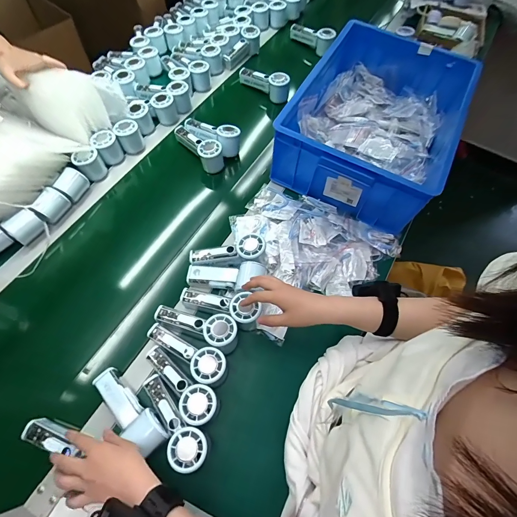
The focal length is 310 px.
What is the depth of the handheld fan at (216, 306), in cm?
59.0
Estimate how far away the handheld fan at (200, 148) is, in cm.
78.3
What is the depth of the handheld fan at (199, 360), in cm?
54.9
